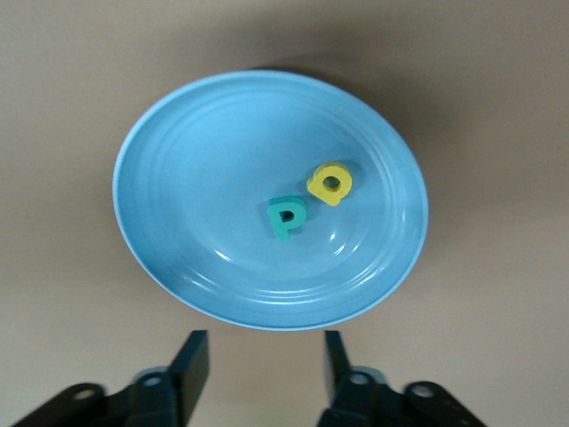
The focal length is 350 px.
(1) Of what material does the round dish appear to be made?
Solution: The round dish appears to be made of glossy plastic.
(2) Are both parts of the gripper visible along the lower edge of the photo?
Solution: Yes, both parts of the gripper are visible along the lower edge.
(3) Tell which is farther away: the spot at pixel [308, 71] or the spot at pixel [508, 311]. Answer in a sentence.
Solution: I'd go with the spot at pixel [508, 311].
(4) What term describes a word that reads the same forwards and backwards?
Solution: A word that reads the same forwards and backwards is called a palindrome.
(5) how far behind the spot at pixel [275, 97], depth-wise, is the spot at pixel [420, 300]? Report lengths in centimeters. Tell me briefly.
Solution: Approximately 9.5 cm.
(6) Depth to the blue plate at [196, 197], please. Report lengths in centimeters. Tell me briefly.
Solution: About 23.0 cm from the camera.
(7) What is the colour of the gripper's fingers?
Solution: Black.
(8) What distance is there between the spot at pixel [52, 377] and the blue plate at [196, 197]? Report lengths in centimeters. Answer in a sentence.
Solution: I get 32.3 cm.
